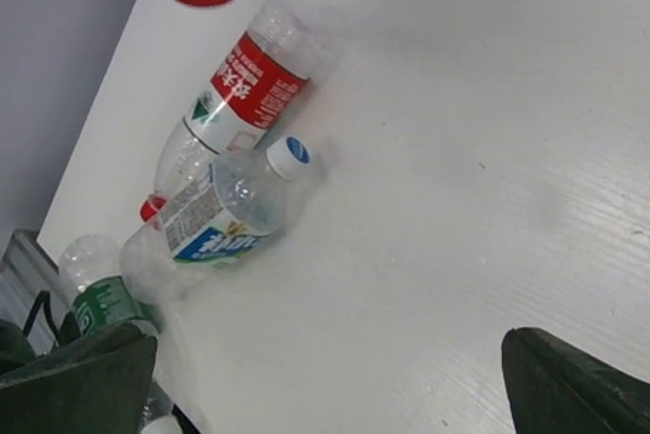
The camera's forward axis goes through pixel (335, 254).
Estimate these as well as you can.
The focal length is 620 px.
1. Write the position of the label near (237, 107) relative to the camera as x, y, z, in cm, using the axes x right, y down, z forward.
(-7.8, -11.6, 48.9)
